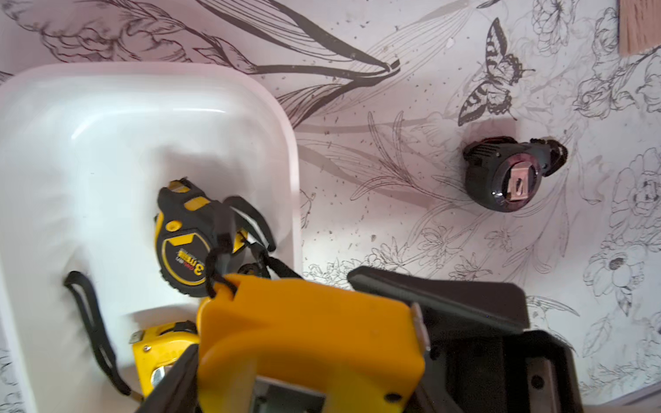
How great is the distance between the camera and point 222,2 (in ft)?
0.635

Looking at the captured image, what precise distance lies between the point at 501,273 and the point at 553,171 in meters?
0.108

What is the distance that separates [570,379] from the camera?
138 millimetres

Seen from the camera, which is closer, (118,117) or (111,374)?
(118,117)

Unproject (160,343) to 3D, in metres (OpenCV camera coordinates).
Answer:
(-0.127, 0.095, 0.210)

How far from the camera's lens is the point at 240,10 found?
0.198 meters

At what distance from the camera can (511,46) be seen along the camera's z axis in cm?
27.5

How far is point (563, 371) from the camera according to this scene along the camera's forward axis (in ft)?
0.459

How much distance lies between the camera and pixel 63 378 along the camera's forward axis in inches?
7.29

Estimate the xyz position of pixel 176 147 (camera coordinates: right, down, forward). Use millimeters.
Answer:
(-113, -40, 204)

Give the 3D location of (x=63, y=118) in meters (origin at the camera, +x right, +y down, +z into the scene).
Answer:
(-0.178, -0.055, 0.178)

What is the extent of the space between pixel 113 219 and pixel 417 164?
0.816 feet

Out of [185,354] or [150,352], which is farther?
[150,352]

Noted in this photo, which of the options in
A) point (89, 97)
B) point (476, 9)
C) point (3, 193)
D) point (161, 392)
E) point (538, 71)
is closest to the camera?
point (161, 392)

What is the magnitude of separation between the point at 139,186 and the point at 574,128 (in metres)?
0.407

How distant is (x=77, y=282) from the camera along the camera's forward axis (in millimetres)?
191

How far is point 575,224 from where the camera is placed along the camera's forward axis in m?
0.353

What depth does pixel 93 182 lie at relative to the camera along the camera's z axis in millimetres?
192

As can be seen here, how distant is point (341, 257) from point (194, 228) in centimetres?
13.3

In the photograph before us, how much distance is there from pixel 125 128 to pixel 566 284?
468mm

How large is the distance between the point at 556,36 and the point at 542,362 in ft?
0.921

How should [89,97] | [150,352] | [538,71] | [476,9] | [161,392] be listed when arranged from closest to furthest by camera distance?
[161,392], [89,97], [150,352], [476,9], [538,71]
